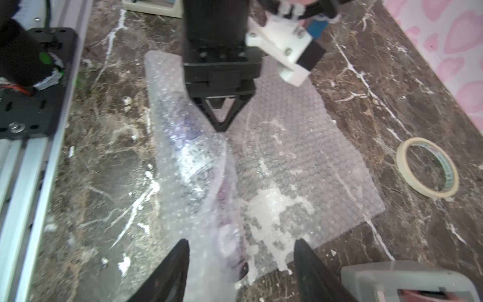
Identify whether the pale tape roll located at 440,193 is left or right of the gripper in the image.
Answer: right
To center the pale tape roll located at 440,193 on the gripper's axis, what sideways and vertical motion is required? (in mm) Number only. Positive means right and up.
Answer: [296, -75]
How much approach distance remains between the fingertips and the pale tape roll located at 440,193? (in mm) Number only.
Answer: 138
